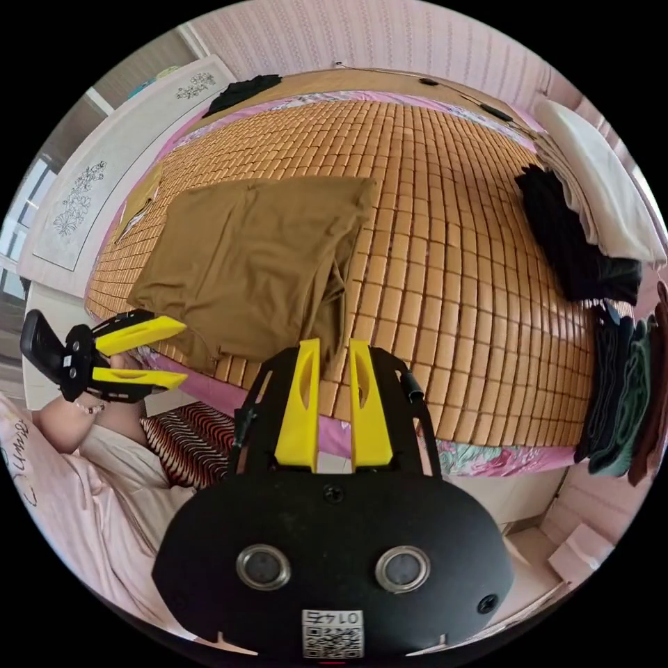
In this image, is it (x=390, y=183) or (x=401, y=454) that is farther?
(x=390, y=183)

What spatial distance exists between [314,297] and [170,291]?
265 mm

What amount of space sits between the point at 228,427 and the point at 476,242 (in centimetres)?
54.4

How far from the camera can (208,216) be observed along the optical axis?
27.4 centimetres

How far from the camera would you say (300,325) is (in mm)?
217

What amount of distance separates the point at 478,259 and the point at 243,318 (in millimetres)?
313

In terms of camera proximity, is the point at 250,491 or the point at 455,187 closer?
the point at 250,491

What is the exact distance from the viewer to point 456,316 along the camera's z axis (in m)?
0.197

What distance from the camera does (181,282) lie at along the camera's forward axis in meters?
0.258

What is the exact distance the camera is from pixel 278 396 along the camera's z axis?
8.0 cm

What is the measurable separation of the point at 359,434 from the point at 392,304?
0.170 metres

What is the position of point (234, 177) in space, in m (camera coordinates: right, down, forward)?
(-0.206, -0.333, 0.286)

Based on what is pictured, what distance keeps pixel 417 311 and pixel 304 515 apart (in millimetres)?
208

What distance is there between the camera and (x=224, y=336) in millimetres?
231

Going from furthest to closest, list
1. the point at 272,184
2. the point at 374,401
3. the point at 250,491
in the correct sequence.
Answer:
the point at 272,184 → the point at 374,401 → the point at 250,491

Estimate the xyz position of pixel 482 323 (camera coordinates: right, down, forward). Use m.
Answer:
(0.173, -0.020, 0.191)

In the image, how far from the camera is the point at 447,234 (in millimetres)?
210

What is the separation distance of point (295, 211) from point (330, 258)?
0.340 feet

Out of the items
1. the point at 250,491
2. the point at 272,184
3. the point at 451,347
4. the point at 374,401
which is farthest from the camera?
the point at 272,184

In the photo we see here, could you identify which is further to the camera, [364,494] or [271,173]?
[271,173]

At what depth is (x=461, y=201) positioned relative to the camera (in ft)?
0.710

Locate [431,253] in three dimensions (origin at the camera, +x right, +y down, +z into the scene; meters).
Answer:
(0.119, -0.107, 0.210)

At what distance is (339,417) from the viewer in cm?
20.1
